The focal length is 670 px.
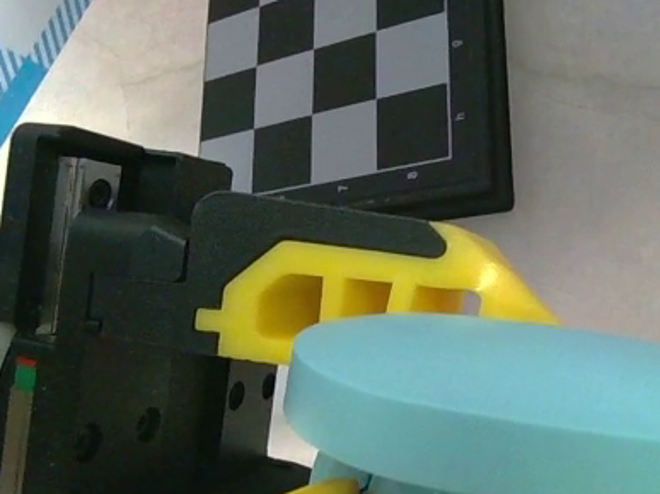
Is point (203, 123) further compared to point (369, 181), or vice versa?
point (203, 123)

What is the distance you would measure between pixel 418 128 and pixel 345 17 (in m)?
0.087

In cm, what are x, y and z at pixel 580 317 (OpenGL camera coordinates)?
(12.0, -3.4, -30.9)

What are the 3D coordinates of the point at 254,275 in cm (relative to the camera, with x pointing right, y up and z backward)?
(-1.1, -0.4, -10.4)

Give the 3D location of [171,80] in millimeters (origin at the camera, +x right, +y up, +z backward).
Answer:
(-113, 120, -501)

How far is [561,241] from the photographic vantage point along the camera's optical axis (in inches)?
12.67

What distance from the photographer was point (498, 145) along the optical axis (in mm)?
333

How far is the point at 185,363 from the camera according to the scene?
0.134m

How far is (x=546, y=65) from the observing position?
0.347 metres

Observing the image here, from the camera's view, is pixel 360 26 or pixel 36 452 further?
pixel 360 26

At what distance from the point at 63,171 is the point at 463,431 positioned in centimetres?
8.8

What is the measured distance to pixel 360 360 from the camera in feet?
0.237

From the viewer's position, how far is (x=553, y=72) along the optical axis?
0.344 m

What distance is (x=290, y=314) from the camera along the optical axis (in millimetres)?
108

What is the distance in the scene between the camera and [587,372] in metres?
0.072

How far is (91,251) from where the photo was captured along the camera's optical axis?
0.360ft

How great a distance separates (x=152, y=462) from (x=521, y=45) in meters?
0.306

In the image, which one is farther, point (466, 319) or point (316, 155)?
point (316, 155)

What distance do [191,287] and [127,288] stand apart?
0.011 meters

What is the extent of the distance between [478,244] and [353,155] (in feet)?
0.822

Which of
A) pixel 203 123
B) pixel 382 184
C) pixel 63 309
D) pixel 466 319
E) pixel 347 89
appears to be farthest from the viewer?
pixel 203 123

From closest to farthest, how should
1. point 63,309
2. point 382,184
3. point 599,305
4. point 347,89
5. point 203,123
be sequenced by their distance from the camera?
point 63,309
point 599,305
point 382,184
point 347,89
point 203,123

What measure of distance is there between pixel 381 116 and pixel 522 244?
3.85 inches
